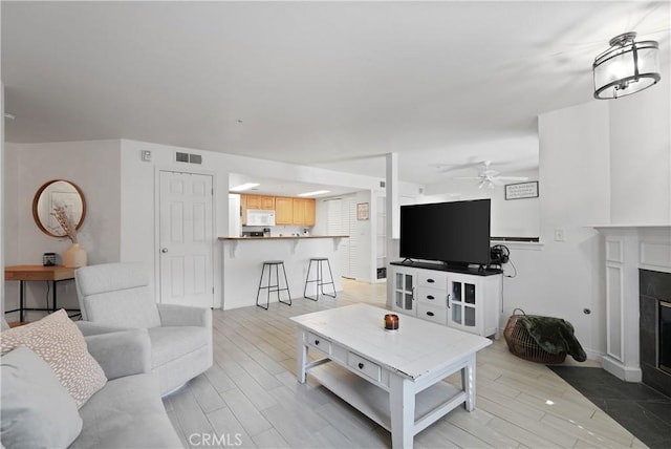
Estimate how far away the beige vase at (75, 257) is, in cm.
379.1
